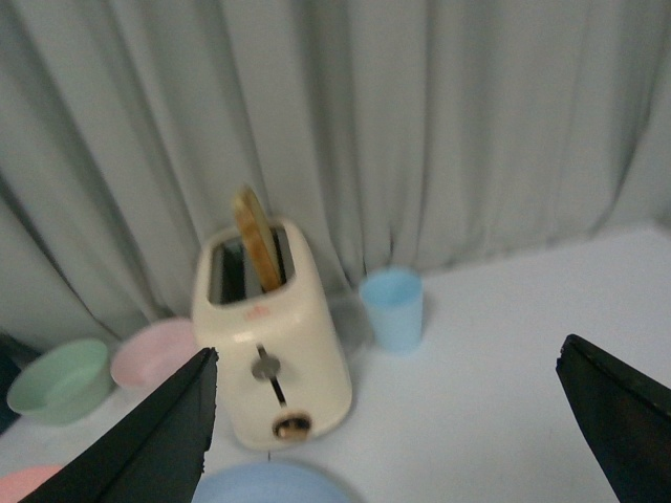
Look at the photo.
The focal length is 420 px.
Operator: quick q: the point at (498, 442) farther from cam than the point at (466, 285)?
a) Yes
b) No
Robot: b
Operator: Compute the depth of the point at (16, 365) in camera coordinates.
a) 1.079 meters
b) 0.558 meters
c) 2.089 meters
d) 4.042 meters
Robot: b
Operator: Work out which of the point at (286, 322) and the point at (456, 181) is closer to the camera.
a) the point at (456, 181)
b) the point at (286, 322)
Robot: b
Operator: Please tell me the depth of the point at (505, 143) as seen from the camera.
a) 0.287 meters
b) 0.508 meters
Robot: b
